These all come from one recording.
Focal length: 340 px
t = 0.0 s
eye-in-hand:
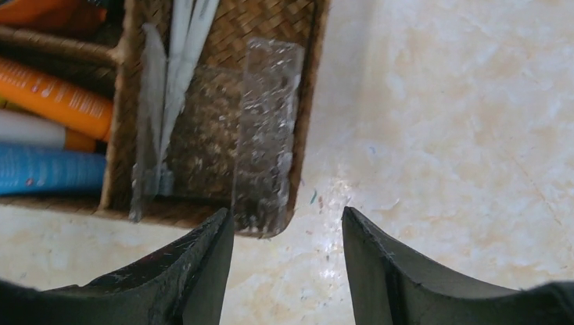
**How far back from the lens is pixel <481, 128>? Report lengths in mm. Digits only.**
295

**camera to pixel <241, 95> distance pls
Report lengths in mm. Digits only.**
272

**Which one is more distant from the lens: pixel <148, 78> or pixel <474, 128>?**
pixel <474, 128>

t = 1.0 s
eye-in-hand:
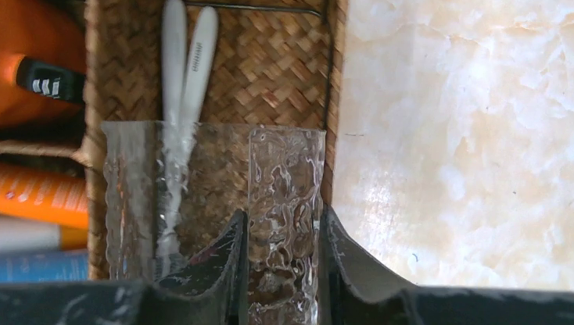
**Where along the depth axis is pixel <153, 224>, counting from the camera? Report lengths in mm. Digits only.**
214

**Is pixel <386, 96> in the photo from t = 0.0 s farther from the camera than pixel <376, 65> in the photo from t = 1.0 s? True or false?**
true

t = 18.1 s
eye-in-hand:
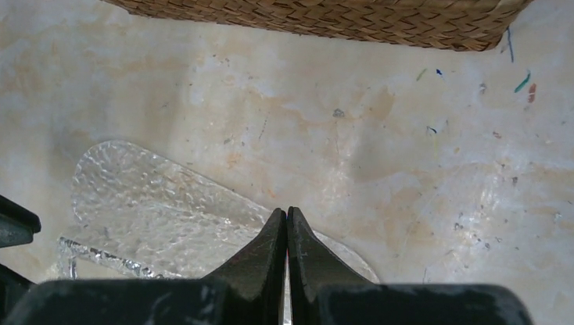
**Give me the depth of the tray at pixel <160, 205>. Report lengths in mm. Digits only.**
281

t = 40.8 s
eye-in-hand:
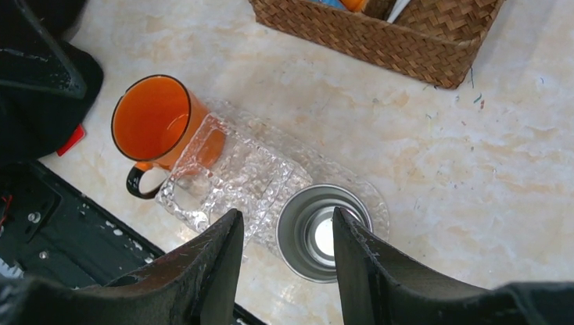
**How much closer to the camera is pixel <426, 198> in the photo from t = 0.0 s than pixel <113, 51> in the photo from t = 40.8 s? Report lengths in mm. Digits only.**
187

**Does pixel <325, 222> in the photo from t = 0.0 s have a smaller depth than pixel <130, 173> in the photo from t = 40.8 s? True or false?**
true

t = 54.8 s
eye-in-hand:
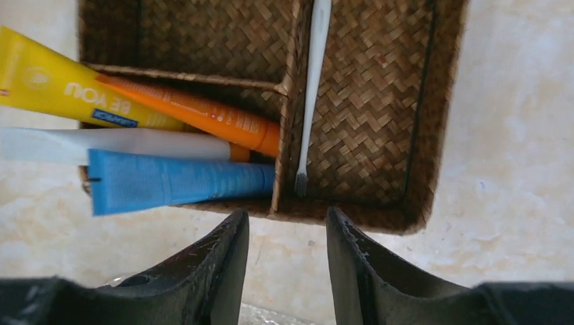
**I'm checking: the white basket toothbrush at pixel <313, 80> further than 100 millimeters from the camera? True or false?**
true

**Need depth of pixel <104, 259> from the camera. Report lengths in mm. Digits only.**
354

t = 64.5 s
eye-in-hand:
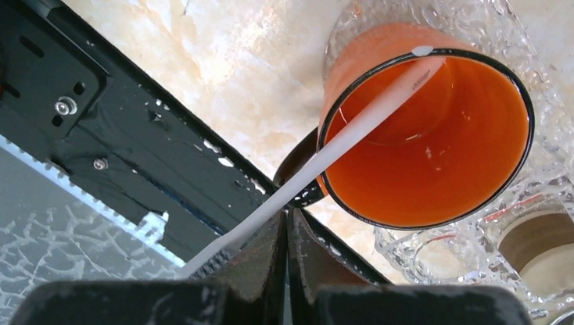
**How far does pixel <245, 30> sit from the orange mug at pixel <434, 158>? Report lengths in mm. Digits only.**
136

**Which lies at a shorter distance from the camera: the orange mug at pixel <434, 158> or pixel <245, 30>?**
orange mug at pixel <434, 158>

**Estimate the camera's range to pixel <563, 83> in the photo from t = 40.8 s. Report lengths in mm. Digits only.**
331

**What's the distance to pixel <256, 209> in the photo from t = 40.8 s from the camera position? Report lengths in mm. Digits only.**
287

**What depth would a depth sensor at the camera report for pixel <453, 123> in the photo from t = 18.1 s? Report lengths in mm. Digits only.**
198

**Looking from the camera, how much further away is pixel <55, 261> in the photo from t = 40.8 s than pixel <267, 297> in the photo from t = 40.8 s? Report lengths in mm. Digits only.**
64

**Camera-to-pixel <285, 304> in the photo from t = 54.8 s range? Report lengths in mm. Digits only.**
340

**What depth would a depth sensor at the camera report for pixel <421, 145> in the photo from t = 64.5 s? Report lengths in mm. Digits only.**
203

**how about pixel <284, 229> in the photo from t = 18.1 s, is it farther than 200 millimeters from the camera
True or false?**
false

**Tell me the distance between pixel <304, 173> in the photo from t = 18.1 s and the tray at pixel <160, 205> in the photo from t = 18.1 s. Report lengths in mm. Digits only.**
128

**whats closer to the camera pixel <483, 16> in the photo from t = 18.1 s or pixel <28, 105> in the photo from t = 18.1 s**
pixel <483, 16> in the photo from t = 18.1 s

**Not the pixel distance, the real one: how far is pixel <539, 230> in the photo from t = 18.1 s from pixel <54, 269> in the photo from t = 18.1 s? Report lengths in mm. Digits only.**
417

